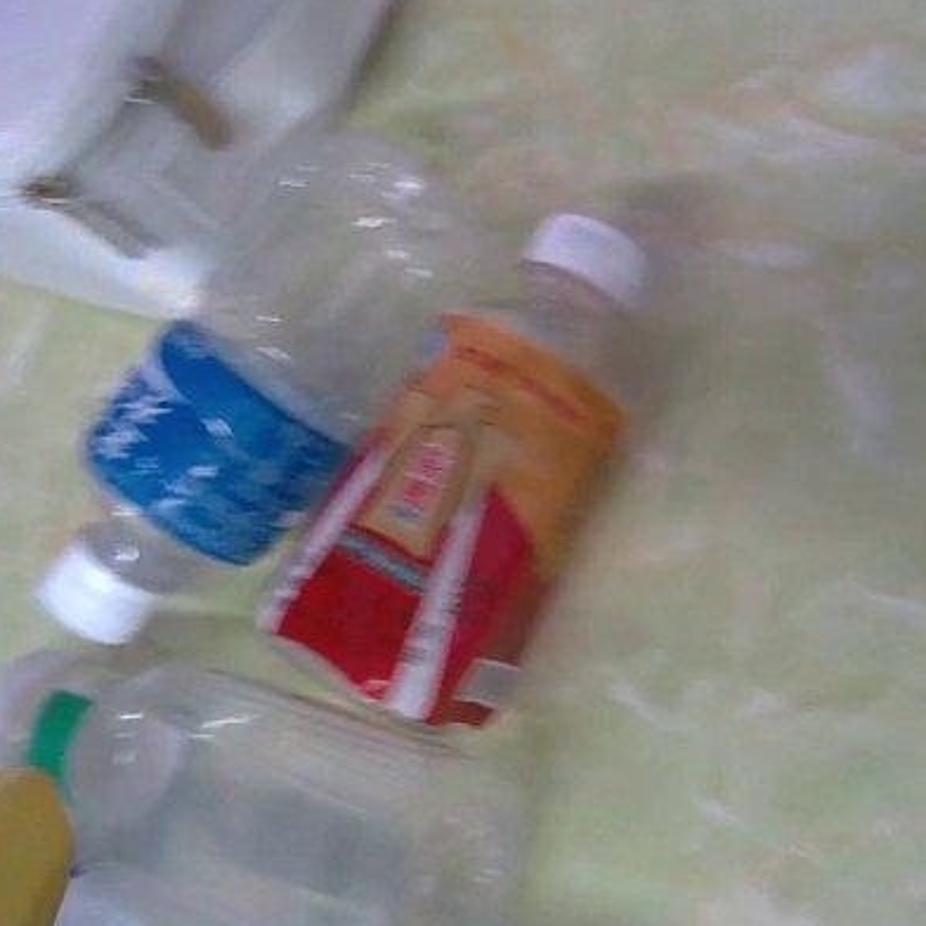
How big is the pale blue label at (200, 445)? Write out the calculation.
True span: about 5.8 cm
Endpoints: (124, 384), (289, 517)
Apparent span = sqrt((289 - 124)^2 + (517 - 384)^2) = 212 px
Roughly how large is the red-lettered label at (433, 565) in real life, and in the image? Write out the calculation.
True span: about 8.9 cm
Endpoints: (361, 695), (552, 355)
Apparent span = sqrt((552 - 361)^2 + (695 - 355)^2) = 390 px
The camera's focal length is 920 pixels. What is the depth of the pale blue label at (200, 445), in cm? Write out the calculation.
Depth = focal length * true span / apparent span = 920 * 5.8 / 212 = 25.2 cm
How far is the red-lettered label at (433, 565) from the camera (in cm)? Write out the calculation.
Depth = focal length * true span / apparent span = 920 * 8.9 / 390 = 21.0 cm
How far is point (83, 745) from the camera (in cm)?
24.2
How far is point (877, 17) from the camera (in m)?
0.272
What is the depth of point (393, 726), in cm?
20.9
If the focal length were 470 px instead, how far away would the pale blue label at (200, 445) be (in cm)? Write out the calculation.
Depth = focal length * true span / apparent span = 470 * 5.8 / 212 = 12.9 cm
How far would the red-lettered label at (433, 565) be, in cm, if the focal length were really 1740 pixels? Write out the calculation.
Depth = focal length * true span / apparent span = 1740 * 8.9 / 390 = 39.7 cm
